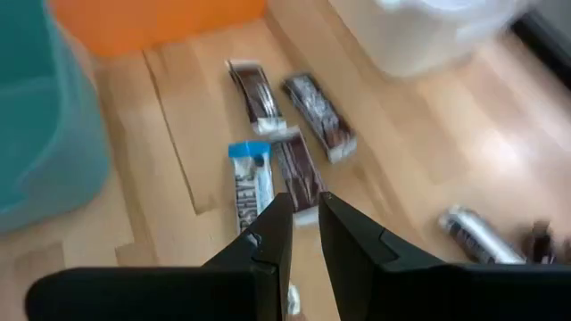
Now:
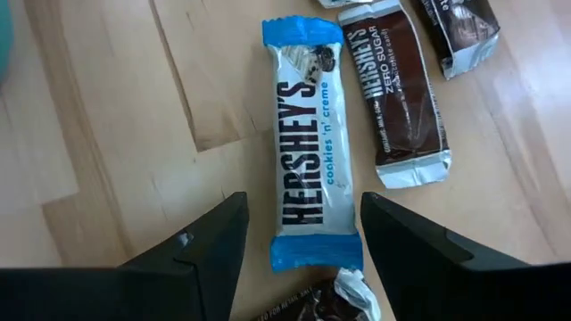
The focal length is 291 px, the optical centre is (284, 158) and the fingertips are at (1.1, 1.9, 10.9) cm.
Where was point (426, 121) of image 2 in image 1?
[314, 189]
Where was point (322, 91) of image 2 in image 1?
[258, 177]
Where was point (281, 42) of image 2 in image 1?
[237, 155]
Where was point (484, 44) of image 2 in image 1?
[347, 143]
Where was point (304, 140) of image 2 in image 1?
[249, 202]
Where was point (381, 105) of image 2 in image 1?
[291, 182]
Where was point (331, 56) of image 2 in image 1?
[262, 159]
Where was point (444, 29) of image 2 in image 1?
[323, 138]
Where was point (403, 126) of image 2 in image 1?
[303, 192]
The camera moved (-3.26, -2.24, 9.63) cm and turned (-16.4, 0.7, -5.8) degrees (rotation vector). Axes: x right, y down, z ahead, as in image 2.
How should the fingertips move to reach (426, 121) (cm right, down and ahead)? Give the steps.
Same point in image 1: (314, 189)
Lens distortion: small
Without the rotation = (314, 189) rotated by (16.4, -0.7, 5.8) degrees = (312, 108)
Parallax in x = 312 − 426 = -114 px
Pixels from centre = 312 − 284 = 28 px
Depth = (focal length × move right − pixels from centre × move ahead) / parallax = (291 × (-3.26) − 28 × 9.63) / (-114) = (-948.66 − 269.64) / (-114) = -1218.3 / (-114) = 10.7 cm
Right of the camera = (x − centre x) × depth / focal length = (426 − 284) × 10.7 / 291 = 5.2 cm
Down from the camera = (y − centre y) × depth / focal length = (121 − 158) × 10.7 / 291 = -1.4 cm
Offset = (right, down, depth) − fingertips = (5.2, -1.4, 10.7) − (1.1, 1.9, 10.9) = (4.1, -3.3, -0.2) cm
If I closed now, would that point be between the fingertips? no
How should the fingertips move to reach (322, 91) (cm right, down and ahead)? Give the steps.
Same point in image 1: (258, 177)
Lens distortion: small
Without the rotation = (258, 177) rotated by (16.4, -0.7, 5.8) degrees = (256, 90)
Parallax in x = 256 − 322 = -66 px
Pixels from centre = 256 − 284 = -28 px
Depth = (focal length × move right − pixels from centre × move ahead) / parallax = (291 × (-3.26) − (-28) × 9.63) / (-66) = (-948.66 − (-269.64)) / (-66) = -679.02 / (-66) = 10.3 cm
Right of the camera = (x − centre x) × depth / focal length = (322 − 284) × 10.3 / 291 = 1.3 cm
Down from the camera = (y − centre y) × depth / focal length = (91 − 158) × 10.3 / 291 = -2.4 cm
Offset = (right, down, depth) − fingertips = (1.3, -2.4, 10.3) − (1.1, 1.9, 10.9) = (0.2, -4.3, -0.6) cm
If I closed now, would that point be between the fingertips? no
